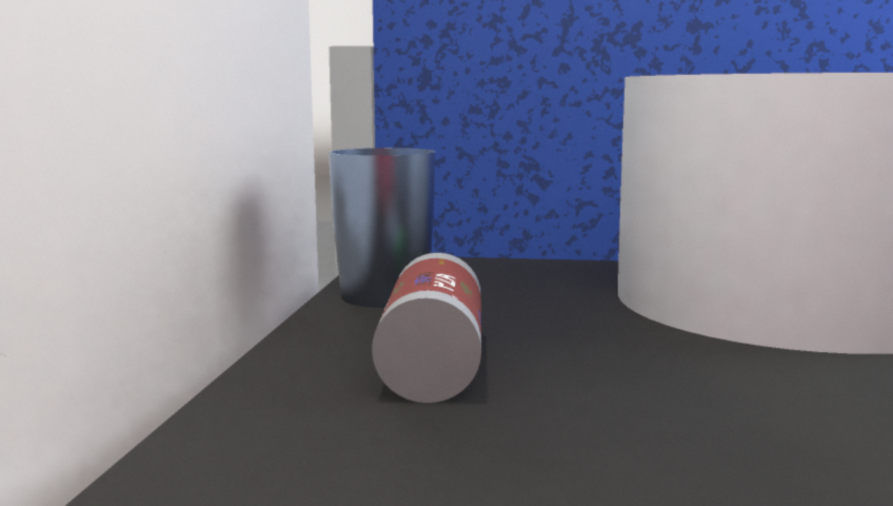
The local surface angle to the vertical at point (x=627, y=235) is 0 deg.
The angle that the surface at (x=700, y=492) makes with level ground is 0 deg.
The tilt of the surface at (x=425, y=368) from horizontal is 90 deg.
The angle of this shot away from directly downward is 79 deg.
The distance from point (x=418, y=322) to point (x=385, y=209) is 7.2 inches.
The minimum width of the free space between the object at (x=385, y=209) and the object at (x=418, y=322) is 1.0 inches.
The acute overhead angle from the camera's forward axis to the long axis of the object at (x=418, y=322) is 2 deg.
